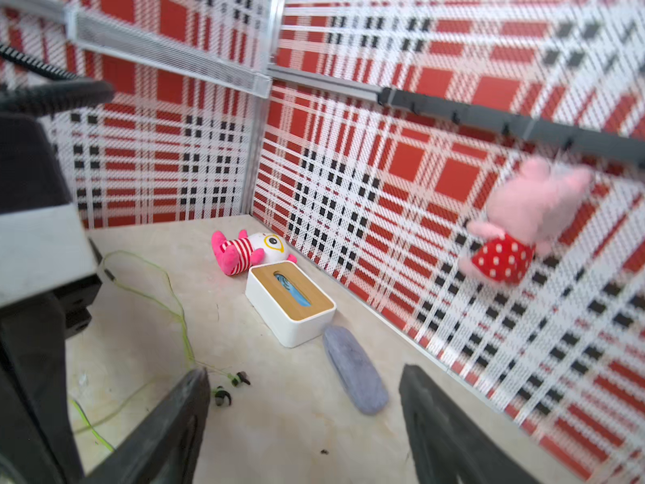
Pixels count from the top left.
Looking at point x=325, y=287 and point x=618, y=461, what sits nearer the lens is point x=618, y=461.
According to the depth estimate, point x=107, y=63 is 22.5 inches from the camera.
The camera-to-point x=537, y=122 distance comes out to 17.4 inches.
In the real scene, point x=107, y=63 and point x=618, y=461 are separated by 47.1 inches, point to point.
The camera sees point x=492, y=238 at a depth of 18.3 inches.
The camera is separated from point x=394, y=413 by 18.4 inches.
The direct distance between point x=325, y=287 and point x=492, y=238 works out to 15.9 inches.
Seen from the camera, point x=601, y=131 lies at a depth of 15.9 inches.
